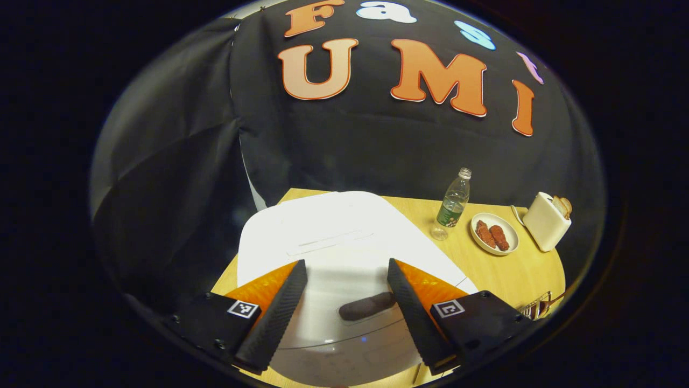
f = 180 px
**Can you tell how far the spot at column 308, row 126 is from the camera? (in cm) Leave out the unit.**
57.4

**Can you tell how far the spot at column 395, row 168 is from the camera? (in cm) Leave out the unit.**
58.7

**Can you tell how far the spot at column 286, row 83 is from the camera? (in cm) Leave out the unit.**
48.7

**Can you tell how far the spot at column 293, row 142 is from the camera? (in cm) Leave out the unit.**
62.9

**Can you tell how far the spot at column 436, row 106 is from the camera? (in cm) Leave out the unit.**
42.7

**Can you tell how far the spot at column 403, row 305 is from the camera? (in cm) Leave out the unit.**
9.2

